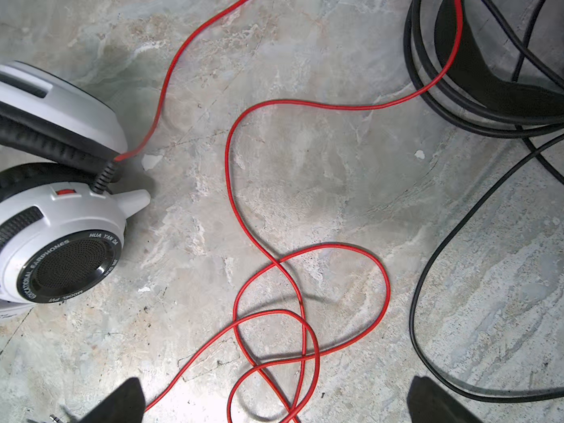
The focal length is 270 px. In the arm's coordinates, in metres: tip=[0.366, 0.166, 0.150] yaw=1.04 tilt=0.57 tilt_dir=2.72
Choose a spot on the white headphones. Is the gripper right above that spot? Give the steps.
White headphones: pixel (28, 245)
Where the gripper would land: (284, 315)
Error right in the image ≈ -0.158 m
Error up in the image ≈ 0.052 m
Image right, in the arm's axes = (cos(yaw), sin(yaw)) = (cos(1.04), sin(1.04)) = (0.506, 0.862)
Image up, in the arm's axes = (-sin(yaw), cos(yaw)) = (-0.862, 0.506)
Move = error right × image right + error up × image up = -0.158 × (0.506, 0.862) + 0.052 × (-0.862, 0.506) = (-0.125, -0.110) m
Target = tip + move = (0.366, 0.166) + (-0.125, -0.110) = (0.241, 0.056) m
Length of the move = √((-0.125)² + (-0.110)²) = 0.167 m
Lined up (within 0.02 m)? 0.167 ≥ 0.02, so no
